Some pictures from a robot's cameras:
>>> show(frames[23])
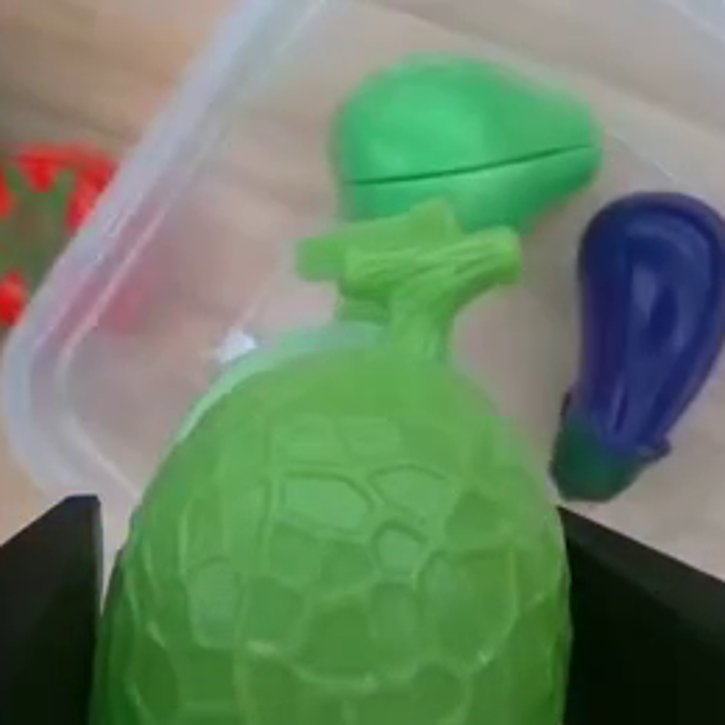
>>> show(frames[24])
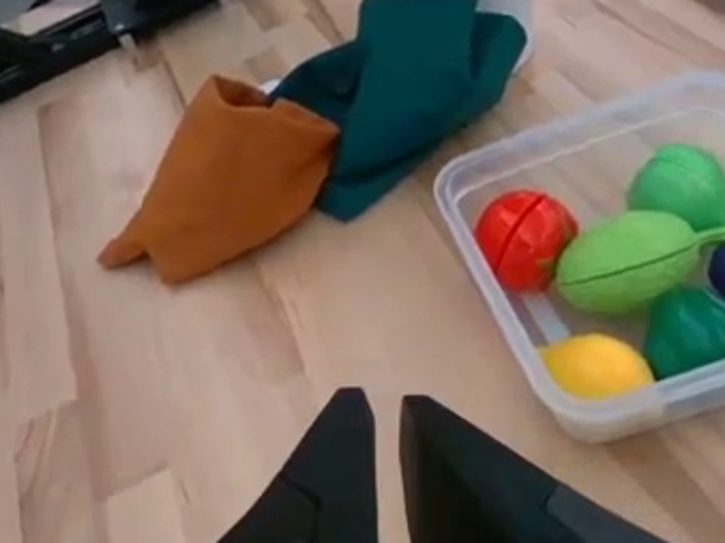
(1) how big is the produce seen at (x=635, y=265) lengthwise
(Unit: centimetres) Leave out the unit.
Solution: 6.8
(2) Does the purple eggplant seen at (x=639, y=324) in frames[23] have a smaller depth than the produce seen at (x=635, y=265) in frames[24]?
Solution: Yep.
